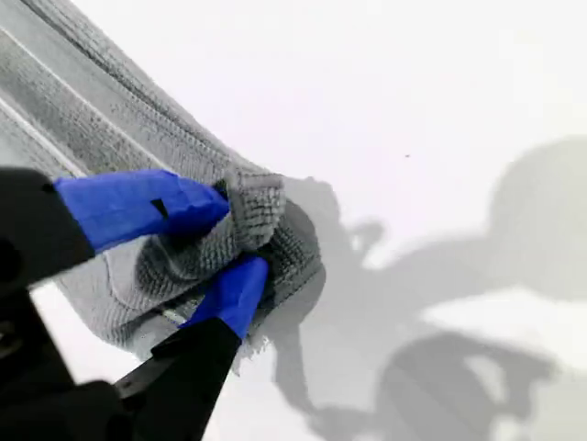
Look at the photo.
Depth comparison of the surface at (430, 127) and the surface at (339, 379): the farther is the surface at (339, 379).
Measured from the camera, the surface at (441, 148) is 13.4 cm away.
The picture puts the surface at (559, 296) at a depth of 13.4 cm.
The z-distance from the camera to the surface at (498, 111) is 12.6 cm.
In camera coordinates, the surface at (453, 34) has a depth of 12.4 cm.
